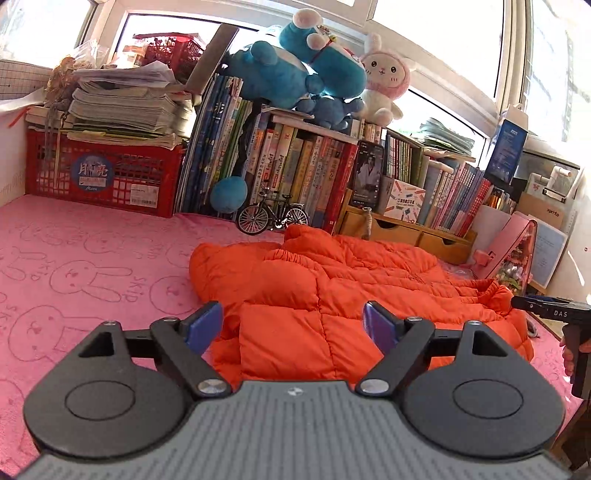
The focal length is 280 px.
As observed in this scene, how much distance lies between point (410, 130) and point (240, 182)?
56.8cm

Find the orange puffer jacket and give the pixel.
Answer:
(332,295)

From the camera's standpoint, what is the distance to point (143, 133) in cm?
38.6

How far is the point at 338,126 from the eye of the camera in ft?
1.97

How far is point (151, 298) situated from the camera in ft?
0.87

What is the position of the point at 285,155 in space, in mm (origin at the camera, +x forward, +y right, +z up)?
(575, -20, 181)

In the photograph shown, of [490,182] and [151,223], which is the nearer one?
[151,223]

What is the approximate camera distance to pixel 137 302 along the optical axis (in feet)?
0.82

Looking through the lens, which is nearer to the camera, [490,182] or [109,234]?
[109,234]

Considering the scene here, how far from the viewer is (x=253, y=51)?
1.405 ft

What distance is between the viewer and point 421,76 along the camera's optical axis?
70.2 cm

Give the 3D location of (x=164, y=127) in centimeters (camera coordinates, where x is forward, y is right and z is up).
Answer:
(42.8, -23.5, 20.1)

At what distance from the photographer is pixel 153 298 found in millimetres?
268

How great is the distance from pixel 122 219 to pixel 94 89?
25.9 centimetres

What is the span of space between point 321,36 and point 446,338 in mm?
572

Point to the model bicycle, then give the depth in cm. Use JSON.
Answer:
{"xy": [272, 216], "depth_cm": 57.1}

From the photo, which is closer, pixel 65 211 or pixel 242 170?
pixel 65 211

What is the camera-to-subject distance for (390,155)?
67.0 centimetres

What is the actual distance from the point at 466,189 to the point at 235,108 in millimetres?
703

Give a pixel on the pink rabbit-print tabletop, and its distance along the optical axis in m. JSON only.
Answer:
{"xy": [85, 266], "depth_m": 0.268}
